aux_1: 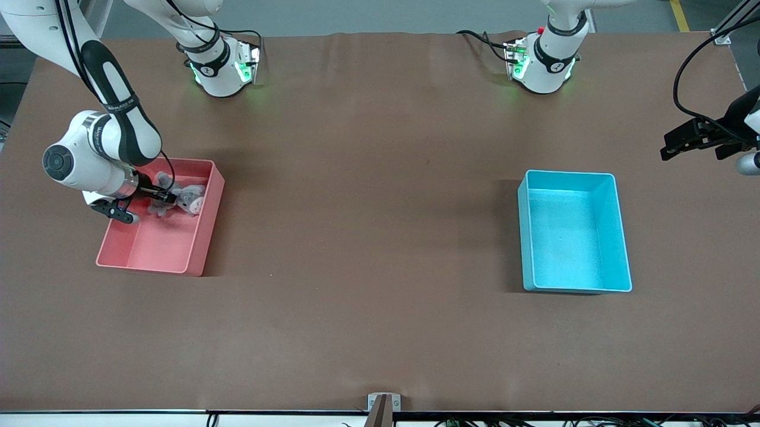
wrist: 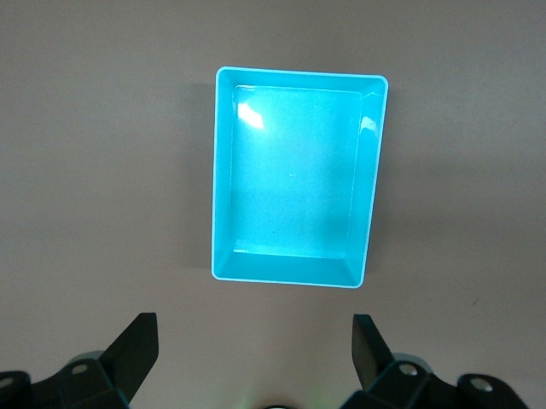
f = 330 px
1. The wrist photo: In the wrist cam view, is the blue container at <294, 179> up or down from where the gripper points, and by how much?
Up 3.0 in.
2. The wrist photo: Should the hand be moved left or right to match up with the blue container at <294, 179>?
Right.
